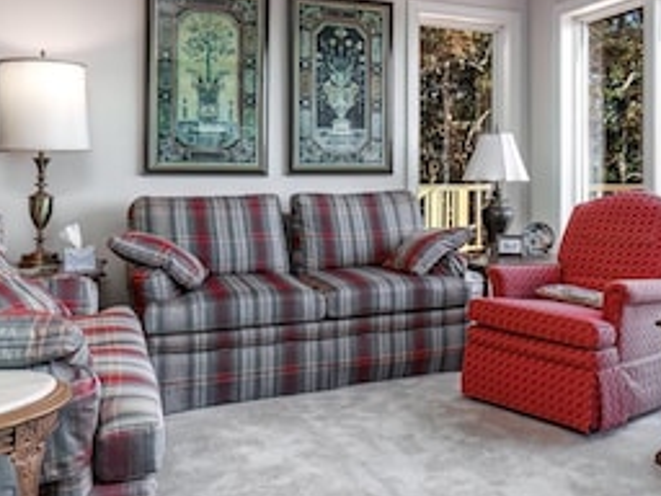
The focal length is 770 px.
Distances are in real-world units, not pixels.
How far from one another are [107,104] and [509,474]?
2.95 metres

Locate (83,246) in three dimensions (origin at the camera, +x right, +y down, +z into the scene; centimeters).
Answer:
(-122, -3, 425)

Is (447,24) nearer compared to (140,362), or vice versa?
(140,362)

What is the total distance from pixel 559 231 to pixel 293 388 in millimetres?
2136

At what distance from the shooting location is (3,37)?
4206mm

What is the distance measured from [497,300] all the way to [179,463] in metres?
1.45

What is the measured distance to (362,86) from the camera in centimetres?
480

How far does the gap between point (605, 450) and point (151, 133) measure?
293 cm

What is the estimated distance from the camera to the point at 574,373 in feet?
9.88

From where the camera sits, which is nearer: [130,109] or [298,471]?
[298,471]

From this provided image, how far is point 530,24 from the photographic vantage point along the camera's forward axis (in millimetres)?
5117

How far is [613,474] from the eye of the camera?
103 inches

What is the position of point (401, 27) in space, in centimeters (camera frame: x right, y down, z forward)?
(47, -143, 486)

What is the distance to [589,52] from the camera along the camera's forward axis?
4761 millimetres

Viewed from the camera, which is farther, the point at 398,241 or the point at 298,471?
the point at 398,241

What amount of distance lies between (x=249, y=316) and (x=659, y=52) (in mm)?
2672

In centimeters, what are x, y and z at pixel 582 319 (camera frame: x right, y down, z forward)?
(103, 29, 302)

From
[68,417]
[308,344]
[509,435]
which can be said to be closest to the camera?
[68,417]

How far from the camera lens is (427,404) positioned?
3556 millimetres

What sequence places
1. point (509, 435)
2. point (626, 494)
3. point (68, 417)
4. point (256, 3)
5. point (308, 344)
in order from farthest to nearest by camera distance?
point (256, 3) > point (308, 344) > point (509, 435) > point (626, 494) > point (68, 417)

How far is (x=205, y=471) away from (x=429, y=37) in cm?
333

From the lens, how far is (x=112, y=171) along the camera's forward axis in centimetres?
444

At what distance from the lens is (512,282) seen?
3.62m
